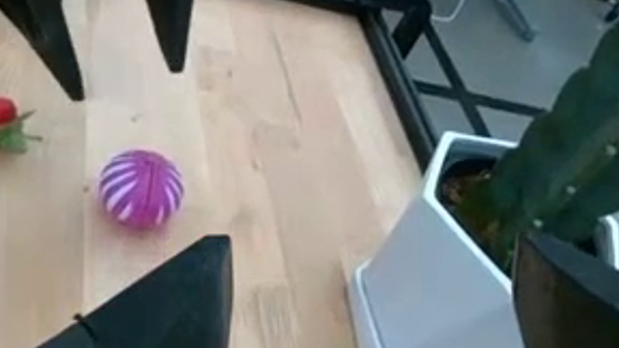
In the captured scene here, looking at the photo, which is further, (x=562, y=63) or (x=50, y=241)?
(x=562, y=63)

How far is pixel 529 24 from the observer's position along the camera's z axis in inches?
130.67

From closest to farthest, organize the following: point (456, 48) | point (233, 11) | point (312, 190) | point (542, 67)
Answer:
point (312, 190) < point (233, 11) < point (456, 48) < point (542, 67)

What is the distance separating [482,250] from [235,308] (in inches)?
6.44

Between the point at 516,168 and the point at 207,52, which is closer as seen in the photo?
the point at 516,168

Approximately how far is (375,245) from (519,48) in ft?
9.12

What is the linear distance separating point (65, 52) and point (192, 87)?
0.23 metres

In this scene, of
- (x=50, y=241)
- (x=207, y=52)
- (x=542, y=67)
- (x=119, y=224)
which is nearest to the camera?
(x=50, y=241)

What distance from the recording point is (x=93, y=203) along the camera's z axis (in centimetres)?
47.0

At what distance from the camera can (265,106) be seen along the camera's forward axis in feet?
2.03

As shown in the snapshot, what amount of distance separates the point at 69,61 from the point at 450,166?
0.24 m

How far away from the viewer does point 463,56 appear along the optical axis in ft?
9.33

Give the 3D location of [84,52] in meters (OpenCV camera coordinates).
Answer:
(-0.186, -0.101, 0.570)

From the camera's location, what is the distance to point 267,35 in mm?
697

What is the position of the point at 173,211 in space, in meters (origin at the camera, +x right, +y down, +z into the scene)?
(-0.091, 0.025, 0.465)

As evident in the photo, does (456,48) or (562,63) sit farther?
(562,63)

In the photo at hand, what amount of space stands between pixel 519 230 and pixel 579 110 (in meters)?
0.08

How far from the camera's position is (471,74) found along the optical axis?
2763 mm

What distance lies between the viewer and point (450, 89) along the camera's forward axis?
263.4cm

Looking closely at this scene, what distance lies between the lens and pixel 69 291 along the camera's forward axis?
0.42 m

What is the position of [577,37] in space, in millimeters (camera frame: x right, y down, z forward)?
(1351, -692, 3491)

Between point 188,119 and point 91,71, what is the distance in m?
0.09

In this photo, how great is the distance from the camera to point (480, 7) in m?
3.27
